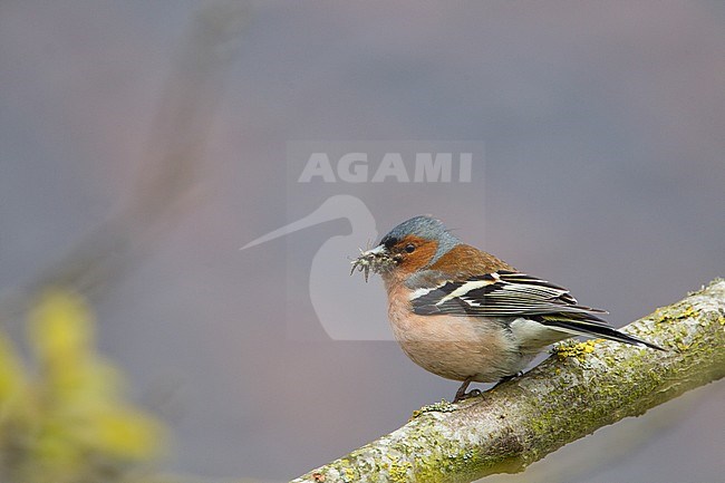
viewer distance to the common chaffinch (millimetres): 593
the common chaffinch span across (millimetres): 65
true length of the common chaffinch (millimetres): 138
